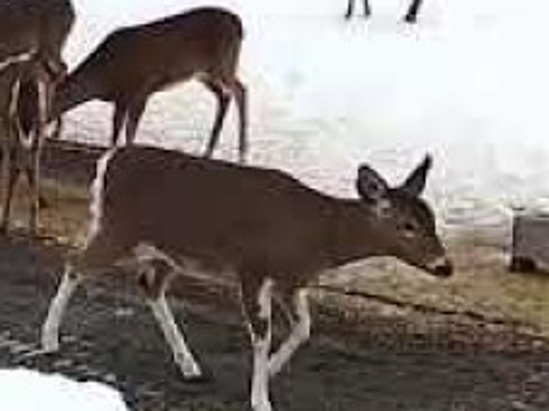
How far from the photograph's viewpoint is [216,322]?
8045mm

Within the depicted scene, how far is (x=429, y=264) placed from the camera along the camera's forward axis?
22.4 feet

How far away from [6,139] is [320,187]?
1824 mm

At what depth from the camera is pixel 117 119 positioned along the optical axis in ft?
34.9

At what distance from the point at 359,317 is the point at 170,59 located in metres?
2.80

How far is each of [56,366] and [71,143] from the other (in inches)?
133

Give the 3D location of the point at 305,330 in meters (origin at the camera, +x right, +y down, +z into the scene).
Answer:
(0.11, 0.43, 6.91)

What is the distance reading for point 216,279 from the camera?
700 cm

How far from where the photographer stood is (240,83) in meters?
11.3

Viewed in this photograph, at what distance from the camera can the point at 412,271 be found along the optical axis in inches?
361

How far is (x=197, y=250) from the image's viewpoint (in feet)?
22.7

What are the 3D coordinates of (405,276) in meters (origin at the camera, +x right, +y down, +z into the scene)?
(0.59, 0.32, 9.12)

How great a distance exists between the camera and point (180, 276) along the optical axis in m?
8.69

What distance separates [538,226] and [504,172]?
1.95 m

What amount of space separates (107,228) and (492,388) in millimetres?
1509

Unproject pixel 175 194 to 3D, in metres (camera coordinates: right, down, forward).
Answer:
(-0.35, -0.04, 7.04)

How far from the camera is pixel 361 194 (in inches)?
272
